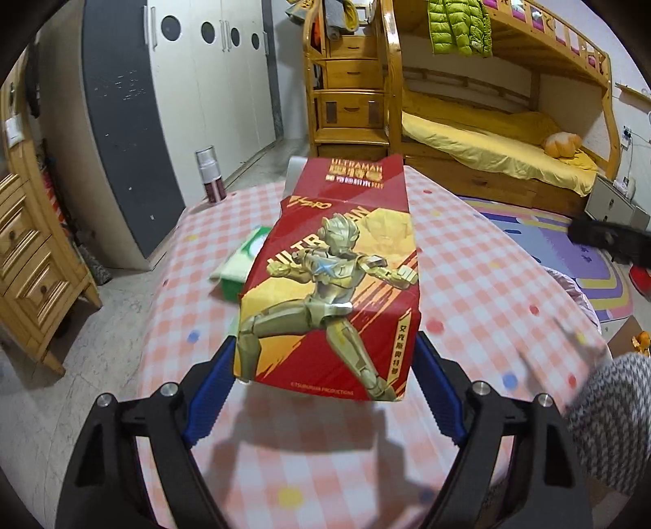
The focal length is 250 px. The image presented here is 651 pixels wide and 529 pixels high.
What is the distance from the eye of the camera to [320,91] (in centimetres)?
128.0

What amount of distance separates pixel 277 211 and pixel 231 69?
1697mm

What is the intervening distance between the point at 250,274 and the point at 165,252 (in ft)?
3.781

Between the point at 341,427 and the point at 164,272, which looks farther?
the point at 164,272

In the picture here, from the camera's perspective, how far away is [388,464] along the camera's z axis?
111 millimetres

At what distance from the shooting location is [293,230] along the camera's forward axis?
13.9 cm

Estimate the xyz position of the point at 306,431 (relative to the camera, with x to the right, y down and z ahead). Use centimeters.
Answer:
(-1.1, 9.5, 13.1)

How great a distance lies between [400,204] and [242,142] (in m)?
1.855

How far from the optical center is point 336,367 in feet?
0.335

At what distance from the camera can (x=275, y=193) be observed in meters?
0.375

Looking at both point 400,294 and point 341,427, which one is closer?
point 400,294

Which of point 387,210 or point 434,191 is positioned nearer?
point 387,210

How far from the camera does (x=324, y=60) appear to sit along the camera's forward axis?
135.6 cm

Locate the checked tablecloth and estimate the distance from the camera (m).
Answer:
(467, 252), 0.244 m

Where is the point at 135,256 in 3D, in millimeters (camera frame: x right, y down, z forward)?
(-832, -82, 874)

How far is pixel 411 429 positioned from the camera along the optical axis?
0.411 ft

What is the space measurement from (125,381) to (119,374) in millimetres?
42

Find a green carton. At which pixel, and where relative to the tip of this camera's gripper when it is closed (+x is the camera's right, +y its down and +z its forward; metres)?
(243,260), offset (-0.071, -0.048, 0.084)

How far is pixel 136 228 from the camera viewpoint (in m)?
0.812
